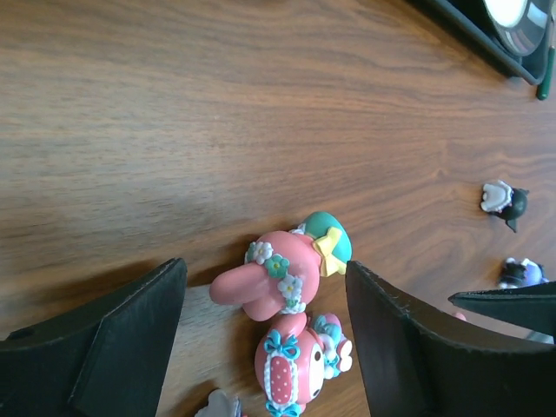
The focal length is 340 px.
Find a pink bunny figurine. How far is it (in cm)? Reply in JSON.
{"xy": [300, 355], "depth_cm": 17.0}
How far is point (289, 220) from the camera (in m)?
0.21
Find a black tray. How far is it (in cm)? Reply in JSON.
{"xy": [535, 67], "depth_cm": 41.0}
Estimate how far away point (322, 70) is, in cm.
21.8
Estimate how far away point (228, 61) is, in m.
0.18
